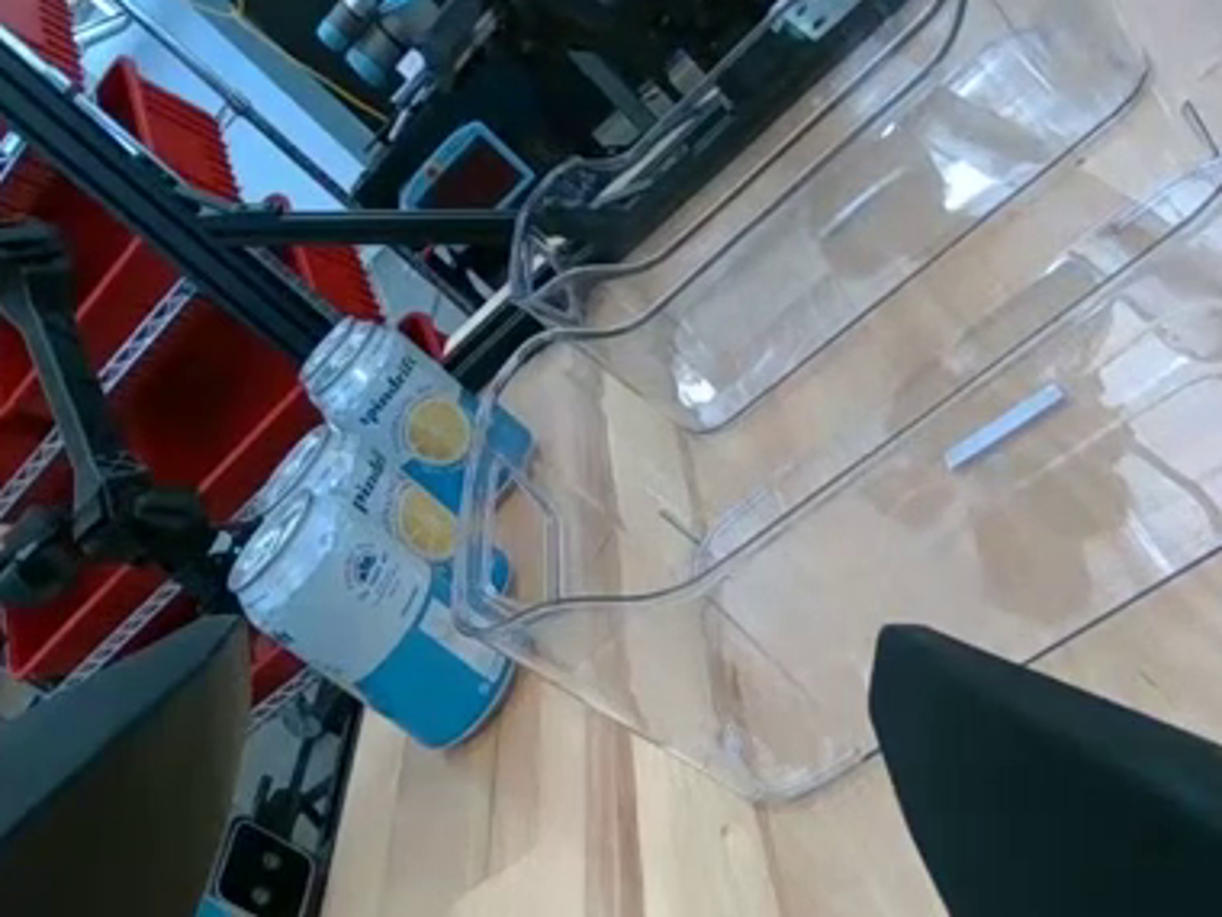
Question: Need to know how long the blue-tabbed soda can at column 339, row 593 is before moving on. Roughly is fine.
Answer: Approx. 5 inches

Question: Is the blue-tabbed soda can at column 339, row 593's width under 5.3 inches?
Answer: Yes

